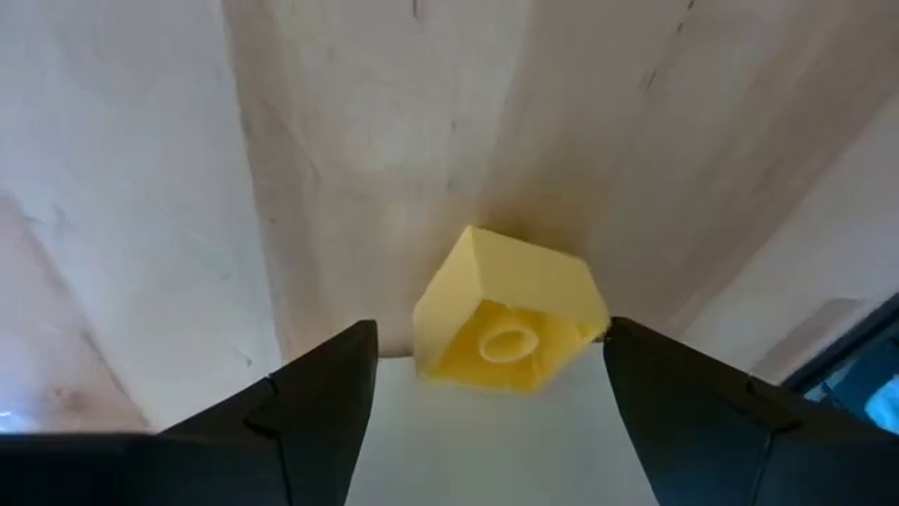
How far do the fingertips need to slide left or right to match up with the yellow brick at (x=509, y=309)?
2 millimetres right
